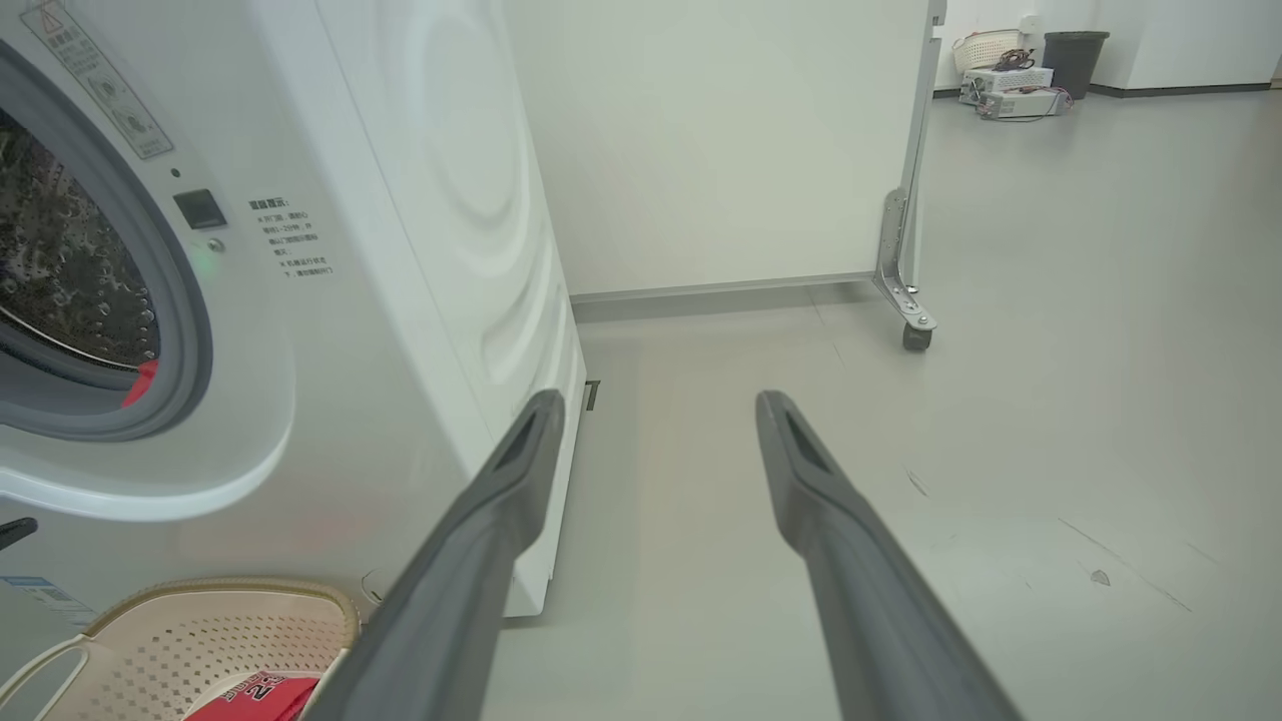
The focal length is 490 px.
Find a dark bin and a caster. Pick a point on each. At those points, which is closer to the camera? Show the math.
Dark bin: at (1070, 56), depth ≈ 260.9 cm
Caster: at (914, 336), depth ≈ 83.4 cm
Compare the depths: 83.4 < 260.9
Closer to the camera: caster
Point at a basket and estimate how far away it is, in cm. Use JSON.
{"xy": [977, 51], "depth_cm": 286.1}
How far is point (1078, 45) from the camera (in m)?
2.574
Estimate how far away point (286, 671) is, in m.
0.501
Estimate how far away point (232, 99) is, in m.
0.234
